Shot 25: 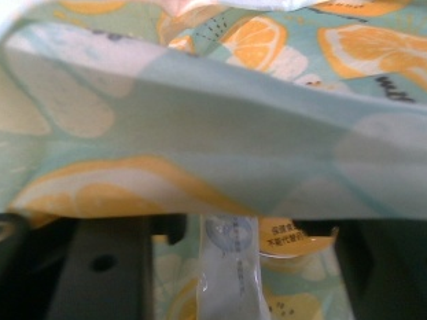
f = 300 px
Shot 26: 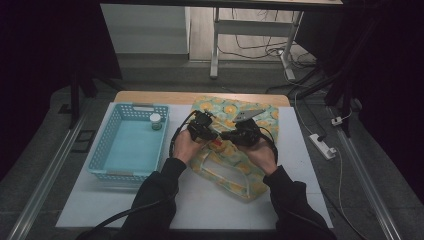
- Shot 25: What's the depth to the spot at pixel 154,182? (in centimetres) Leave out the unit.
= 6.3
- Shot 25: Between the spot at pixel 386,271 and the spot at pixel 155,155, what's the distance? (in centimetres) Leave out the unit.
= 5.0
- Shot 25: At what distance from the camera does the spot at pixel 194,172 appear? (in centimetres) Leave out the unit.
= 6.2
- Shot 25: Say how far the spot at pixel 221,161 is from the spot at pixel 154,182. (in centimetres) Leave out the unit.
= 1.5
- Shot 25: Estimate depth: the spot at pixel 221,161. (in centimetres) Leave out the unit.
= 6.2
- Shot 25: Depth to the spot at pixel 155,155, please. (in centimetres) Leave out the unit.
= 6.5
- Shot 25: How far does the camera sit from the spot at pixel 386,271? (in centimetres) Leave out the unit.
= 5.3
